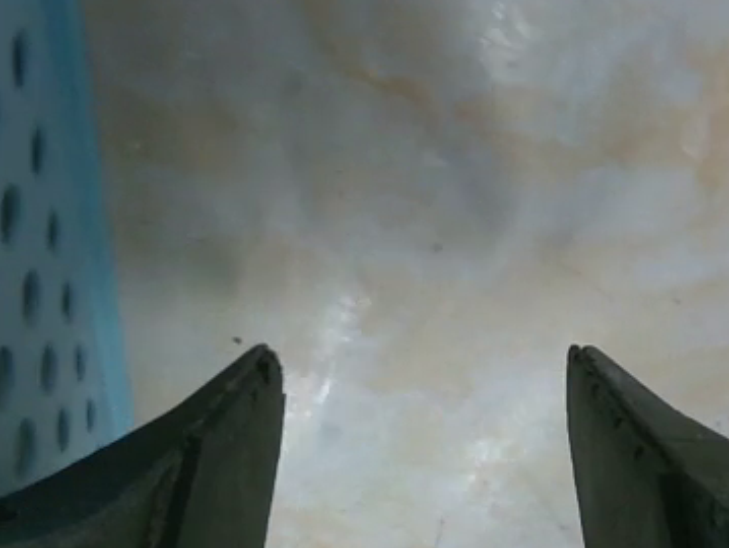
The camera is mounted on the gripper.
[INFO] pixel column 604, row 86 z-depth (millimeters): 140
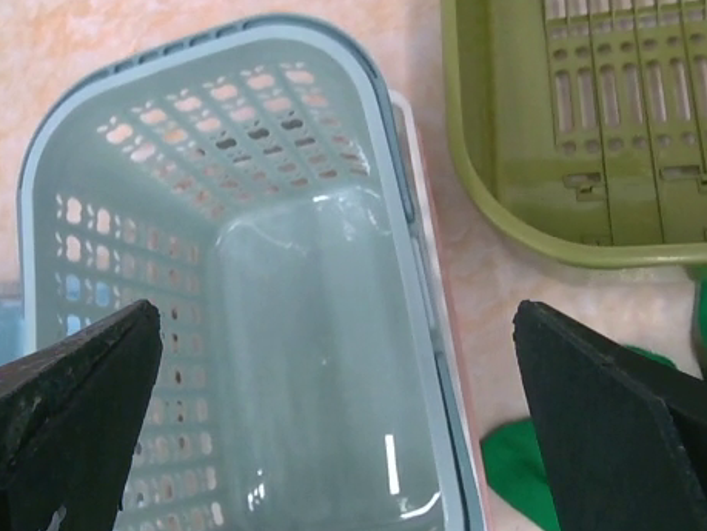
[INFO] pixel column 624, row 5 z-depth (millimeters): 442
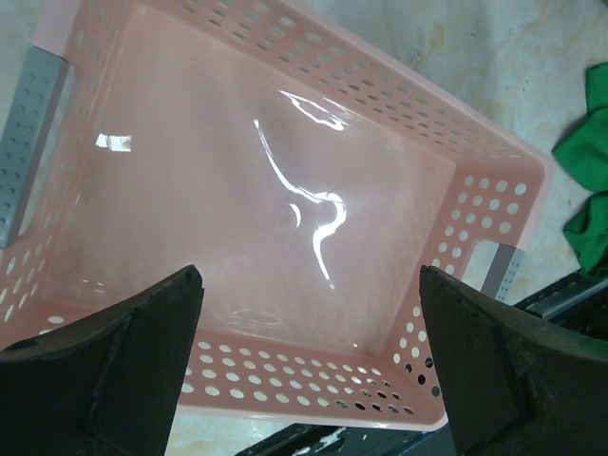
[INFO] pixel column 279, row 367 z-depth (millimeters): 260
